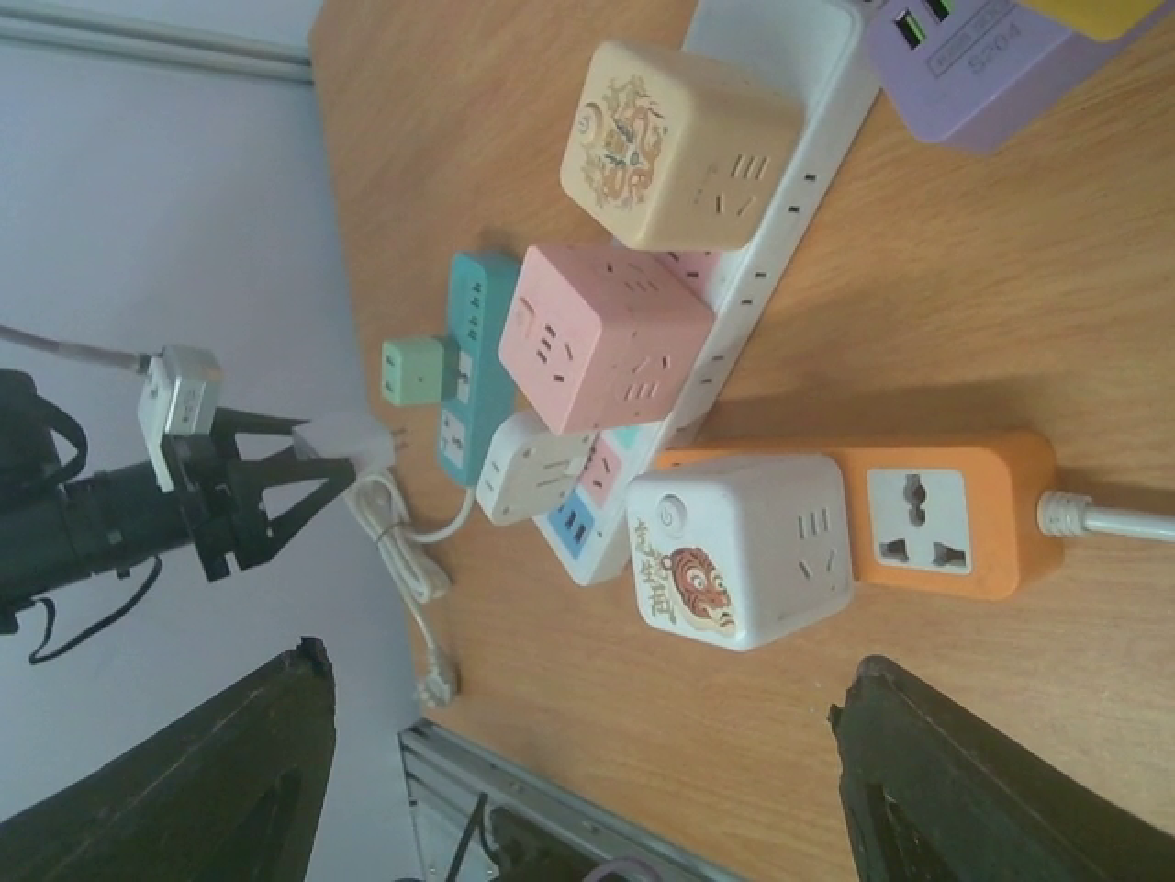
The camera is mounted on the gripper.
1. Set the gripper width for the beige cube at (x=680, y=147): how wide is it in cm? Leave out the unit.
7.6
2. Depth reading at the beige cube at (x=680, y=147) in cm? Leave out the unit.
22.3
